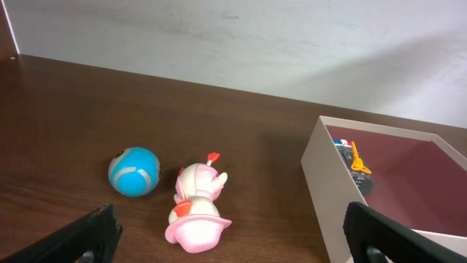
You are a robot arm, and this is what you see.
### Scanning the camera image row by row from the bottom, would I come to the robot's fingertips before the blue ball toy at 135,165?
Yes.

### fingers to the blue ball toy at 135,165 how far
20.3 centimetres.

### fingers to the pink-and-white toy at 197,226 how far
14.8 centimetres.

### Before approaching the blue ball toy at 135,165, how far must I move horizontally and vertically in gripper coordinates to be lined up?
11.1 centimetres left, 7.8 centimetres down.

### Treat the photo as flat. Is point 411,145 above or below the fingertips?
Above.

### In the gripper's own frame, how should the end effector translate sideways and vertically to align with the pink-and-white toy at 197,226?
3.5 centimetres left, 10.9 centimetres down.

